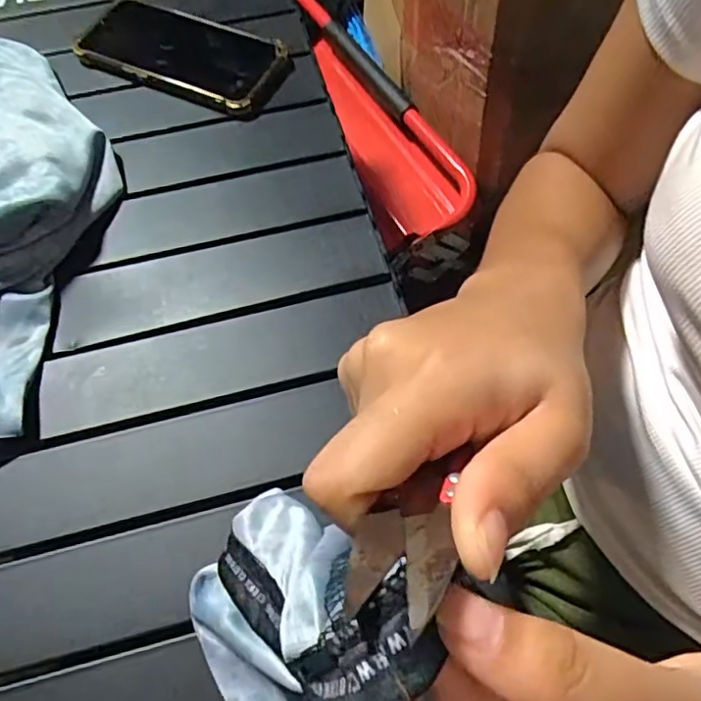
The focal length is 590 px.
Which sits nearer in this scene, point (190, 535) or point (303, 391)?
point (190, 535)

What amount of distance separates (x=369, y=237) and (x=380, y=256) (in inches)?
0.67

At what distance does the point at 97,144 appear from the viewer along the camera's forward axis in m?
0.422

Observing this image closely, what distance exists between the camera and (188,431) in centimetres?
35.3

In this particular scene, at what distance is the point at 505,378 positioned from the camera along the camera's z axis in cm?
15.9

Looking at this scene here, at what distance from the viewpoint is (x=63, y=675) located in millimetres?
295

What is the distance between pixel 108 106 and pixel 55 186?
0.427 ft

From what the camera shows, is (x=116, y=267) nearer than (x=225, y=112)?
Yes

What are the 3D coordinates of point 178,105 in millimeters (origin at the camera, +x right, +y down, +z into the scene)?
(-137, -196, 469)

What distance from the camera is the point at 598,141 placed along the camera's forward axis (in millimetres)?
312

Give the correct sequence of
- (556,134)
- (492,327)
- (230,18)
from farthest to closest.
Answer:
(230,18) > (556,134) > (492,327)

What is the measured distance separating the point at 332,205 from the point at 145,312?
150mm

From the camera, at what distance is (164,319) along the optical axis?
38.7 cm

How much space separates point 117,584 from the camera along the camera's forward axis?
311 millimetres

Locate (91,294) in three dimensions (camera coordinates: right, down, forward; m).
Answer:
(-0.172, -0.037, 0.392)

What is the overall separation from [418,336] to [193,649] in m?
0.224

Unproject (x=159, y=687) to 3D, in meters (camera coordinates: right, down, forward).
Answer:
(-0.094, 0.165, 0.293)

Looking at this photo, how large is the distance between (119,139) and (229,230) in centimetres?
13.3

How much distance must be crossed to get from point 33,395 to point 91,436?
0.048m

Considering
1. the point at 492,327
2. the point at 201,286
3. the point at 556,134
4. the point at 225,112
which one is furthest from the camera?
the point at 225,112

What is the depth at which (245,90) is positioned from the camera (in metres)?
0.472

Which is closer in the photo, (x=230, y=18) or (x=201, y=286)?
(x=201, y=286)

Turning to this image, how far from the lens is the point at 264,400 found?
361 millimetres
